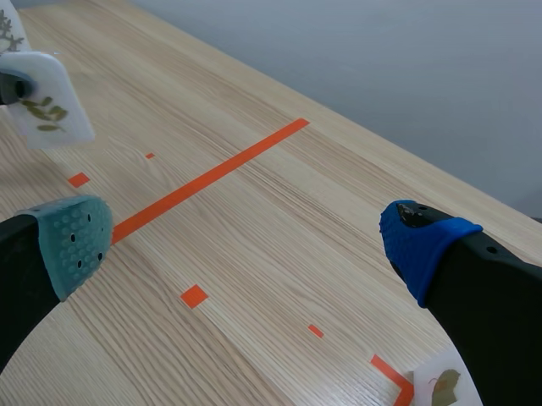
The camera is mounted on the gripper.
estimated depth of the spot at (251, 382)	27.7 centimetres
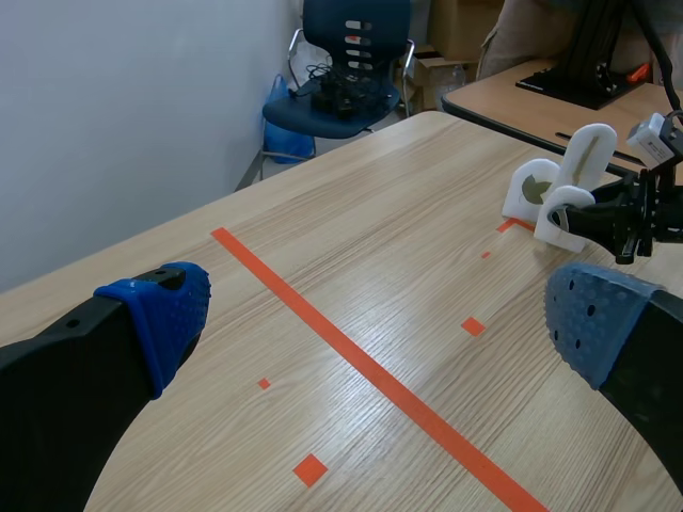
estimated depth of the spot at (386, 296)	46.6 centimetres
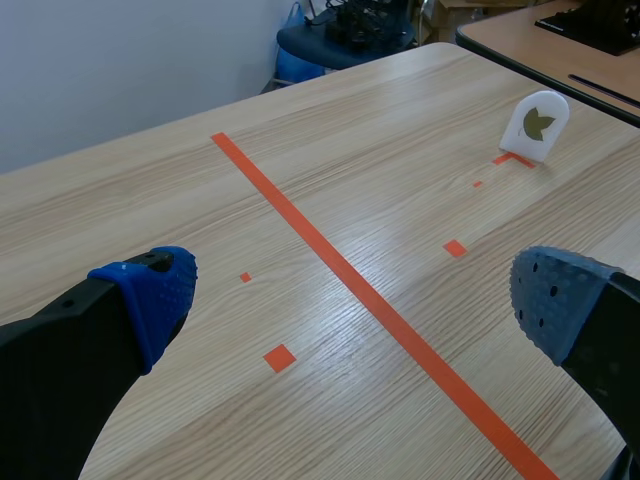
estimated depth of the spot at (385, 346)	33.5 centimetres
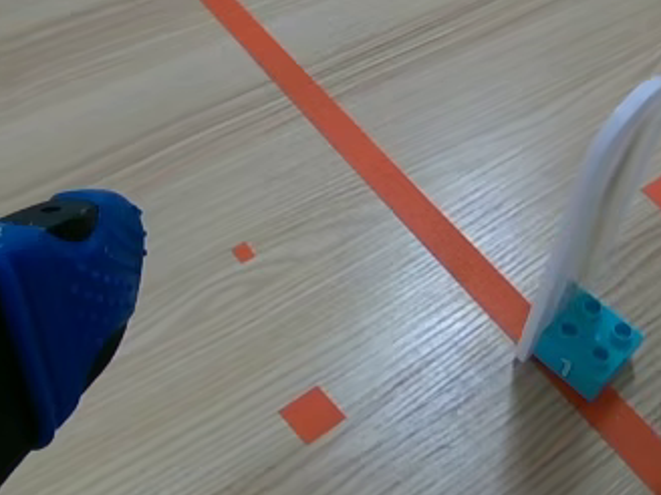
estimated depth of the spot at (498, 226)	38.8 centimetres
